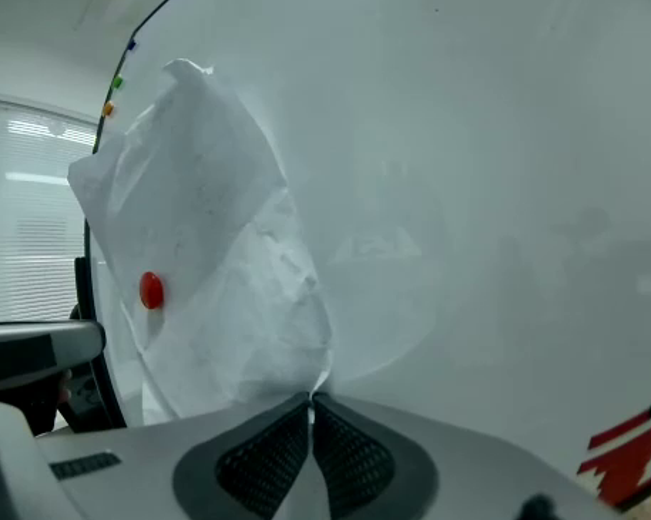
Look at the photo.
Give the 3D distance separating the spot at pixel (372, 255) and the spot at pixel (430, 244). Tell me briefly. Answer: Just about 2.4 cm.
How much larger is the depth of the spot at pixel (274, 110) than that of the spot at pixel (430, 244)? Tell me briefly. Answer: Around 2.7 cm, I think.
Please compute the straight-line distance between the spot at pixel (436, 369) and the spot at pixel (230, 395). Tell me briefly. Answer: Roughly 12.6 cm in a straight line.
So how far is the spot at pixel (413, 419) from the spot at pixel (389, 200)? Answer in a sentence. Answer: I'd say 10.3 cm.
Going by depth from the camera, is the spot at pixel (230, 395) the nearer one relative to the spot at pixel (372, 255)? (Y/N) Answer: N
